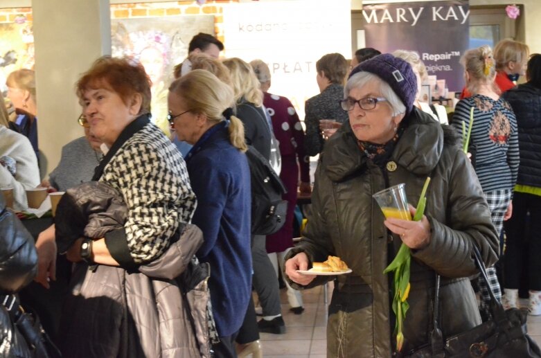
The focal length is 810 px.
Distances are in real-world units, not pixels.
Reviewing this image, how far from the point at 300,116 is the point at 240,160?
495 cm

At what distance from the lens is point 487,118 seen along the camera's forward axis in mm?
5273

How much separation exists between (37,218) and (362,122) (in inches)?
53.1

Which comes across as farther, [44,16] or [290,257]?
[44,16]

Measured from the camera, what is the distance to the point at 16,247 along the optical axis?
83.7 inches

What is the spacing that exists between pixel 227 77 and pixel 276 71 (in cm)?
392

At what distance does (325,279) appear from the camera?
104 inches

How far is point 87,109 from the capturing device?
2.96m

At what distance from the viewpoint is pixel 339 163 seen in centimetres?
262

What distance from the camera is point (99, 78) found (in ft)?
9.77

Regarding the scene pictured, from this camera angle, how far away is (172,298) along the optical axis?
280 cm

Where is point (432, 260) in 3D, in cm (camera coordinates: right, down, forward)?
(48, 24, 239)

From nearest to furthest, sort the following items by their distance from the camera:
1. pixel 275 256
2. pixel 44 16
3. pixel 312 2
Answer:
pixel 44 16 → pixel 275 256 → pixel 312 2

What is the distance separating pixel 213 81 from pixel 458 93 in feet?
18.0

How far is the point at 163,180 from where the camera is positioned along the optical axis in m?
2.76

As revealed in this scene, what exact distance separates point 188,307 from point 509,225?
3946 mm

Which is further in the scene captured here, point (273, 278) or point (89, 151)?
point (273, 278)

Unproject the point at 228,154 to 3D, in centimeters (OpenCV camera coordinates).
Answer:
(-18, -11, 349)

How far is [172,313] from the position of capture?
2.79 m

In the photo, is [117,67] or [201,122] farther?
[201,122]

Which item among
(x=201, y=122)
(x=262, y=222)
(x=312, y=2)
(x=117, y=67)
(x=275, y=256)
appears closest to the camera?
(x=117, y=67)

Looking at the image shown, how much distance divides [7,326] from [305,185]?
5061 mm

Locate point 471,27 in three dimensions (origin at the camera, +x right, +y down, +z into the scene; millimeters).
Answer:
(2557, -1931, 10352)
